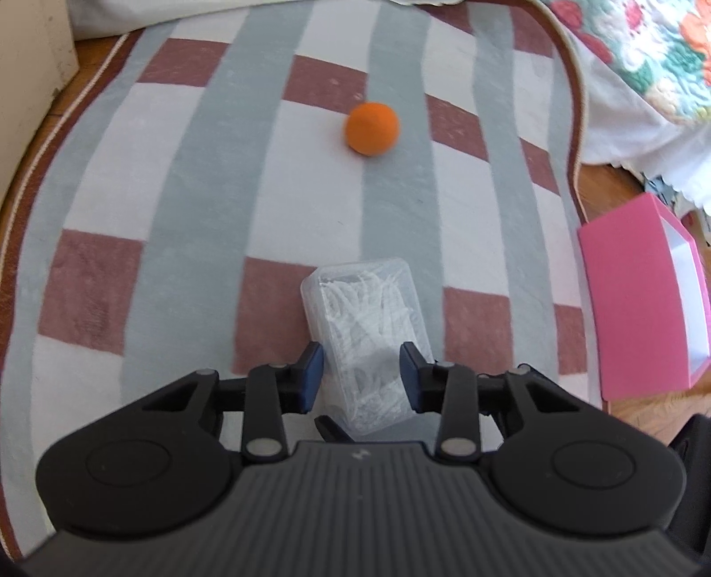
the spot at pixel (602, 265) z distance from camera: 292 mm
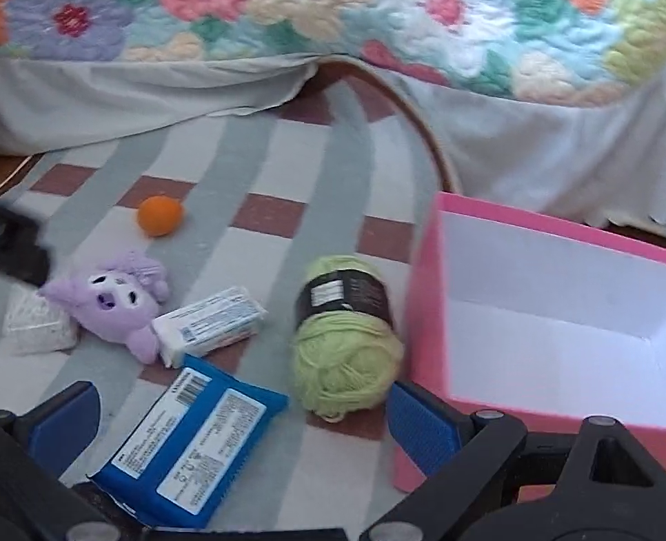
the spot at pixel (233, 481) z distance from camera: 315 mm
